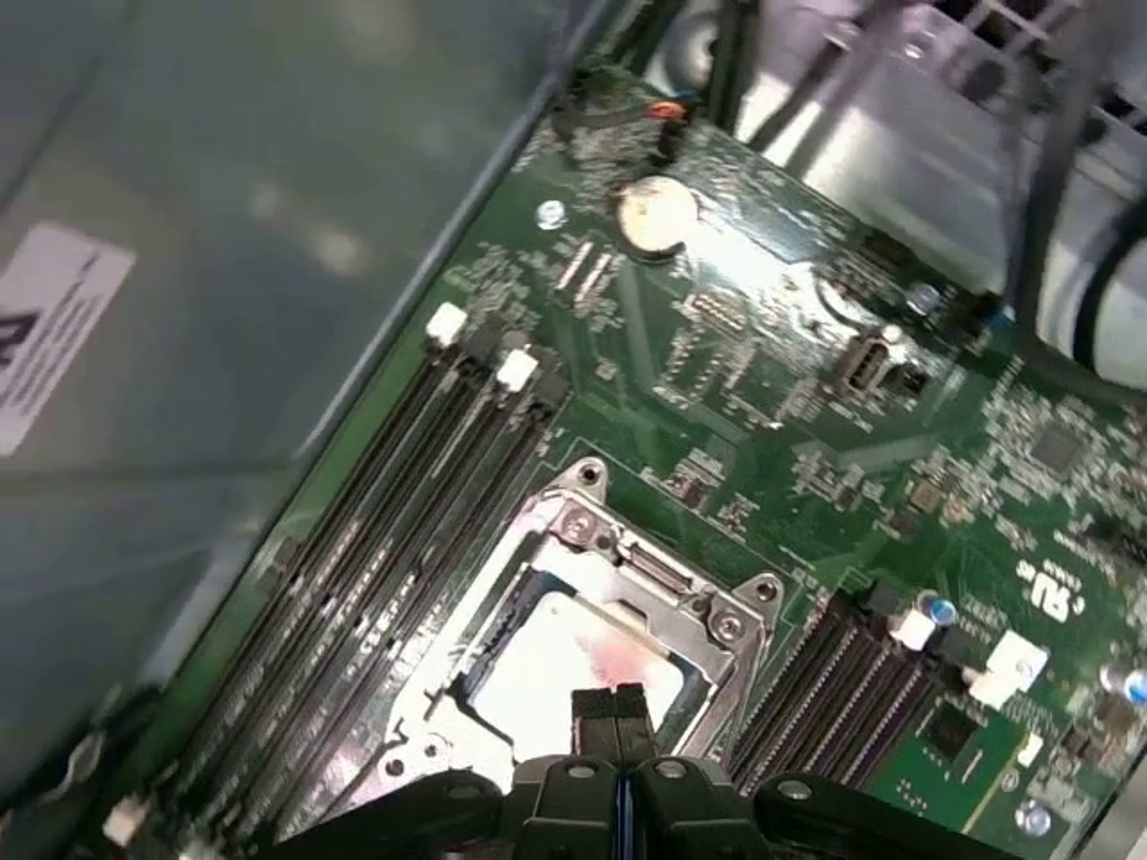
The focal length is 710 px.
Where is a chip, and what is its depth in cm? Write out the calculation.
Position in the image: (950, 730)
Endpoints: (935, 749), (962, 712)
Apparent size = sqrt((962 - 935)^2 + (749 - 712)^2) = 46 px
Actual size ≈ 1.1 cm
Distance from the camera = focal length * actual size / apparent size = 710 * 1.1 / 46 = 17.0 cm
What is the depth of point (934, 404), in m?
0.188
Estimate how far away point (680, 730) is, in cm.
18.6
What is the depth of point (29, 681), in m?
0.128
